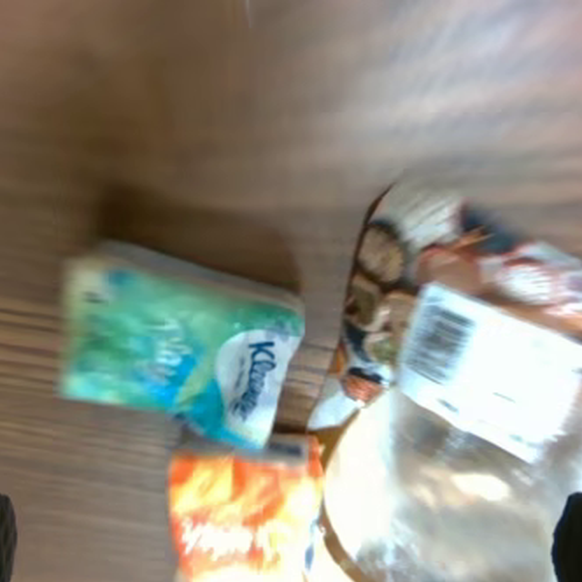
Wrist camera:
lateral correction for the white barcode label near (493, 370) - Right.
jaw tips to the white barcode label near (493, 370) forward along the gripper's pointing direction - 8 cm.
